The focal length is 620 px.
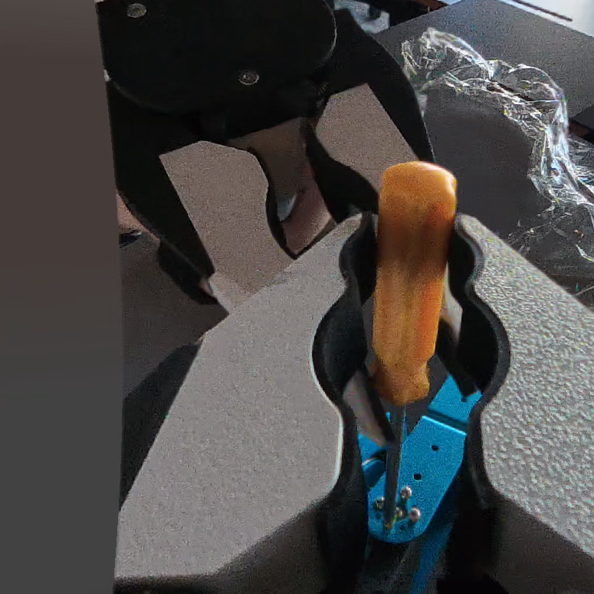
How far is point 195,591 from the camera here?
67mm

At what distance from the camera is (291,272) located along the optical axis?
0.114 meters

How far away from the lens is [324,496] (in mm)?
73

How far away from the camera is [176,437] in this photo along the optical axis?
0.085m

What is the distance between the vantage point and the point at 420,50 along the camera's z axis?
0.567 meters

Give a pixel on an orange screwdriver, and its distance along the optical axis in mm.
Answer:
(407,288), 136 mm

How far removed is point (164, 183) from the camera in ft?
0.601

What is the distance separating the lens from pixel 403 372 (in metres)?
0.153
